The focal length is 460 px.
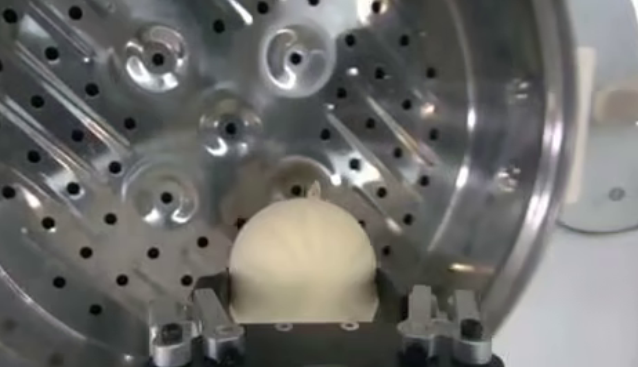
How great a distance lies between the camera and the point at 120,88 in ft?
0.739

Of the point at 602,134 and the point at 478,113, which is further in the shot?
the point at 602,134

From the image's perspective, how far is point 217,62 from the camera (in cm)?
23.4

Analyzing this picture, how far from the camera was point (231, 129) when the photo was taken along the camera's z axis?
0.242 meters

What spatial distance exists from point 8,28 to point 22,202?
8.7 centimetres

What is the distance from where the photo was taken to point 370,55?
255 millimetres

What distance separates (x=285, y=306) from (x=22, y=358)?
130mm

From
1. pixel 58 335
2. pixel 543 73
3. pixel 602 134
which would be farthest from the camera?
pixel 602 134

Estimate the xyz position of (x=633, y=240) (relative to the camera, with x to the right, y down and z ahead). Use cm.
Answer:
(33.9, 6.2, 51.5)

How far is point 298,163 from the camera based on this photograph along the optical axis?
0.835 ft

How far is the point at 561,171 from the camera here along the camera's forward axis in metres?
0.213

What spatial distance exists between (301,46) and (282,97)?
0.029 metres

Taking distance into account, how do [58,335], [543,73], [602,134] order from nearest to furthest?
[543,73] → [58,335] → [602,134]

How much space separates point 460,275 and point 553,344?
338 millimetres

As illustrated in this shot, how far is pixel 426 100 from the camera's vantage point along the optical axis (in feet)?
0.871

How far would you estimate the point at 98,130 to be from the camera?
0.744 feet

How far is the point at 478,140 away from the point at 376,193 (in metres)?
0.065

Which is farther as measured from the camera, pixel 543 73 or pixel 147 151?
pixel 147 151

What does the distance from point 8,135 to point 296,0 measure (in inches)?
6.41

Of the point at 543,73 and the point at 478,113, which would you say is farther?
the point at 478,113

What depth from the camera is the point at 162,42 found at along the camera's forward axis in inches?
8.89

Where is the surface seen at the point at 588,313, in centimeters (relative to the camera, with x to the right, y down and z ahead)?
(29.7, 14.4, 52.3)

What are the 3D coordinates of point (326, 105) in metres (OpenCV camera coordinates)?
(0.004, -0.043, 0.253)
